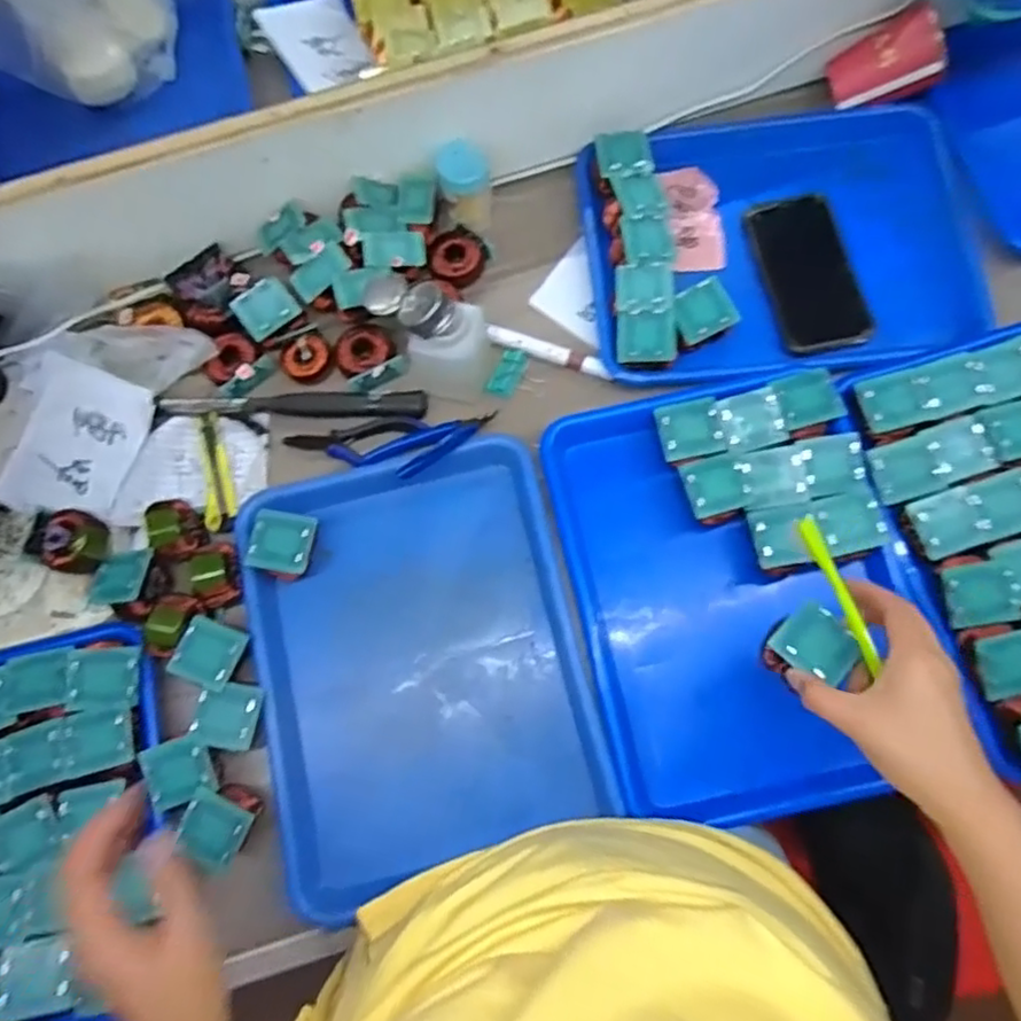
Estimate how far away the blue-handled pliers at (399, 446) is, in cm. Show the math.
Edges: (283, 440), (481, 429)
Real size parallel to the image plane ≈ 16.5 cm
Size in pixels = sqrt((481 - 283)^2 + (440 - 429)^2) = 198 px
Focal length ≈ 730 px
Depth = focal length * real size / size in pixels = 730 * 16.5 / 198 = 60.8 cm
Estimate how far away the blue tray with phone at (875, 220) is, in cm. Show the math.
Edges: (589, 271), (972, 226)
Real size parallel to the image plane ≈ 34.3 cm
Size in pixels = sqrt((972 - 589)^2 + (271 - 226)^2) = 386 px
Depth = focal length * real size / size in pixels = 730 * 34.3 / 386 = 64.9 cm
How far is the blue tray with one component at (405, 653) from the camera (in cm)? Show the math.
Edges: (356, 469), (453, 858)
Real size parallel to the image plane ≈ 31.1 cm
Size in pixels = sqrt((453 - 356)^2 + (858 - 469)^2) = 401 px
Depth = focal length * real size / size in pixels = 730 * 31.1 / 401 = 56.6 cm
